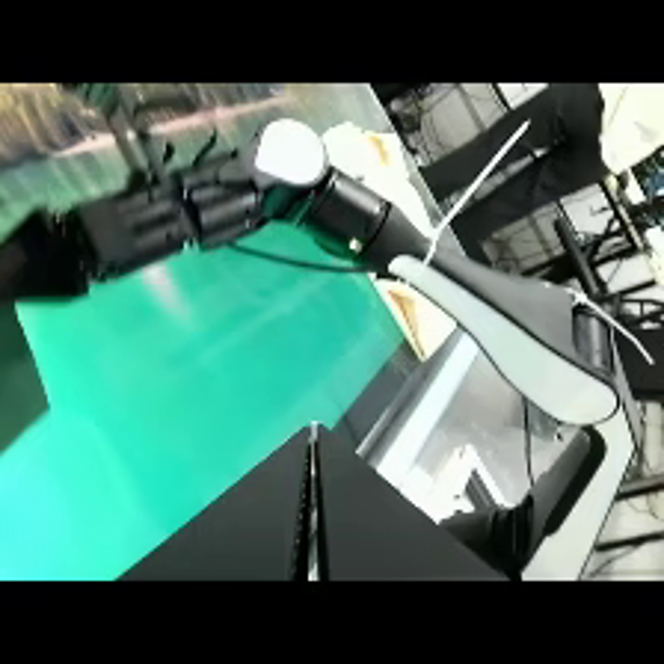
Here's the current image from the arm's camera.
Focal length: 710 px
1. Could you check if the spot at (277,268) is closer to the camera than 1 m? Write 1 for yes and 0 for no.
1
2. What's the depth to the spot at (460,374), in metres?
Depth: 1.029 m.
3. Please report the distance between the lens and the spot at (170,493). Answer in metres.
That's 0.577 m.
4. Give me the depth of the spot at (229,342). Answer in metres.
Roughly 0.687 m.
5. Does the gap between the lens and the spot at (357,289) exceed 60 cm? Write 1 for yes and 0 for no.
1
